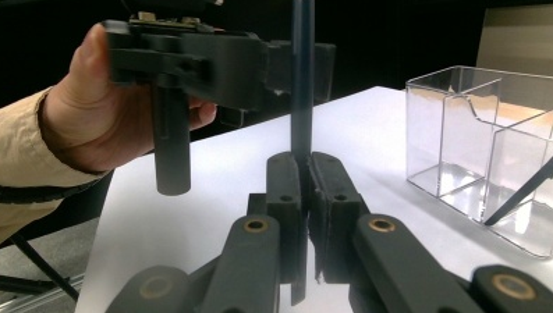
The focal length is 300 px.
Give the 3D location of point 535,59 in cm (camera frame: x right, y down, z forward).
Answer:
(97.7, -36.8, 114.0)

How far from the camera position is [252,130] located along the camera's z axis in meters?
0.505

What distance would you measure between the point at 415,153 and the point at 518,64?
4.213ft

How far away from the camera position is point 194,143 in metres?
0.503

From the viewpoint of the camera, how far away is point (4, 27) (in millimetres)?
869

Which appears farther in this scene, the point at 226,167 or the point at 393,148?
the point at 226,167

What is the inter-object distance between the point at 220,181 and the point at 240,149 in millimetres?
85

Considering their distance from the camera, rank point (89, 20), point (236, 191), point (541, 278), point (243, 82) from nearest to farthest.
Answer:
point (243, 82) < point (541, 278) < point (236, 191) < point (89, 20)

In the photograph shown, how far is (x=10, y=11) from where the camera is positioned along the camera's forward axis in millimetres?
861

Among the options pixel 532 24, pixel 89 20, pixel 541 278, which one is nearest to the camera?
pixel 541 278

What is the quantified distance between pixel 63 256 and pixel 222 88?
1.664 meters

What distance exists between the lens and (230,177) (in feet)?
1.232

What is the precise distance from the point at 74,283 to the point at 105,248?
1.171 metres

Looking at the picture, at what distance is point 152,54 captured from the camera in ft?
0.388

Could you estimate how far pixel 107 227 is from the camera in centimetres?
33.0

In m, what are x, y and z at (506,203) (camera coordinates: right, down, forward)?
(0.160, 0.033, 0.209)

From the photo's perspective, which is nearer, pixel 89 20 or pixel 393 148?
pixel 393 148

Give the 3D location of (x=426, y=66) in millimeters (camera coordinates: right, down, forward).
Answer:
(567, -342, 1141)

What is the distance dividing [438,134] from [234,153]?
0.891 ft

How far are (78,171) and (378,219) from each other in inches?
9.02

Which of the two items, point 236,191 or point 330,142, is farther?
point 330,142

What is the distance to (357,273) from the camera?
7.6 cm

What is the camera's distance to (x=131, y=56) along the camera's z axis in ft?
0.397
